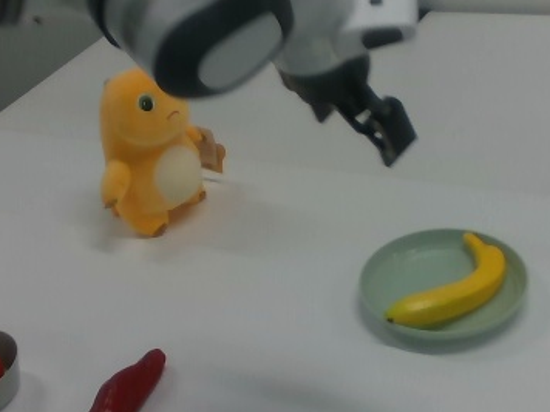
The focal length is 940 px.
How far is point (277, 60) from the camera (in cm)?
76.4
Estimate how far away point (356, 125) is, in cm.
84.6
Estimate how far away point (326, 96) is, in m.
0.802
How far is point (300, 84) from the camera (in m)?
0.796
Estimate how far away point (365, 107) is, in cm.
82.6
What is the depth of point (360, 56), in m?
0.788
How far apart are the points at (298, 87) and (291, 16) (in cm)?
11.9
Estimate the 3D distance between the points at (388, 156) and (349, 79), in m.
0.118
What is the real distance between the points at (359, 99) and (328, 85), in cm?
4.2
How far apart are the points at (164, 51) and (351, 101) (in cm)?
22.4
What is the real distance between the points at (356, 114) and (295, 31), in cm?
14.6
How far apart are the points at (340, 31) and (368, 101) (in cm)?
10.8
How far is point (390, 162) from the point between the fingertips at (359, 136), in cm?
5.0
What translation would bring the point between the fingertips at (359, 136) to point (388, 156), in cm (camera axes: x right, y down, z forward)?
2.4, 2.2, -4.2
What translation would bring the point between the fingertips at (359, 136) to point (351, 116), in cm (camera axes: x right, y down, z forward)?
-1.5, -1.2, -8.3
